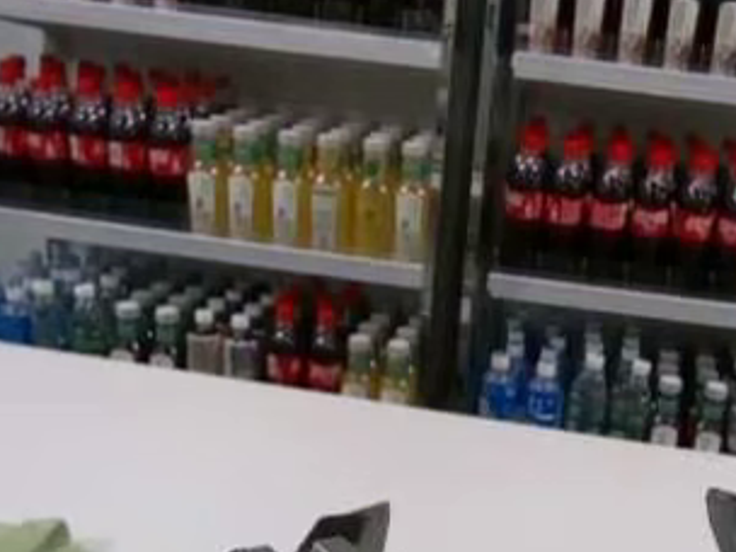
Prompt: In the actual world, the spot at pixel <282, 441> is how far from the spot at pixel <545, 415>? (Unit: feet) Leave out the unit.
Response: 2.8

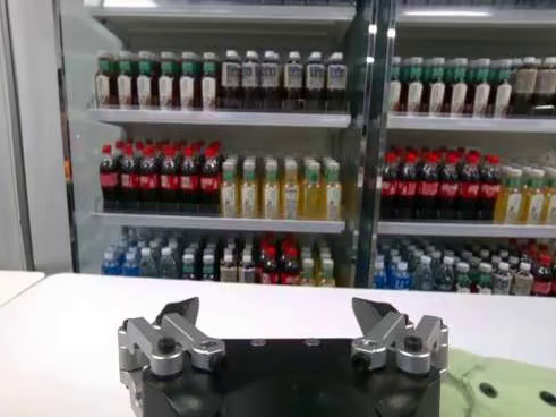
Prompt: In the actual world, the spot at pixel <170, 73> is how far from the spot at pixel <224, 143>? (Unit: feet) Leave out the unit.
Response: 1.3

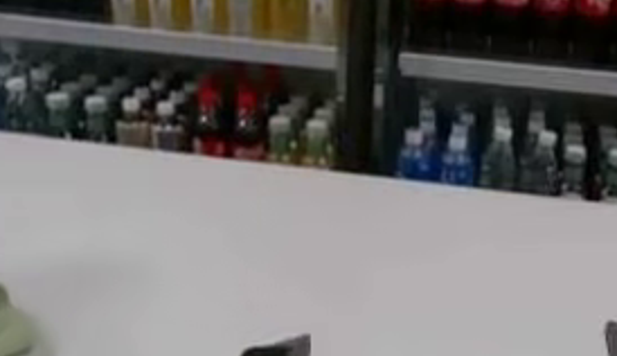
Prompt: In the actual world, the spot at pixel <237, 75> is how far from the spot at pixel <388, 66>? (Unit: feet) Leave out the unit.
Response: 1.3

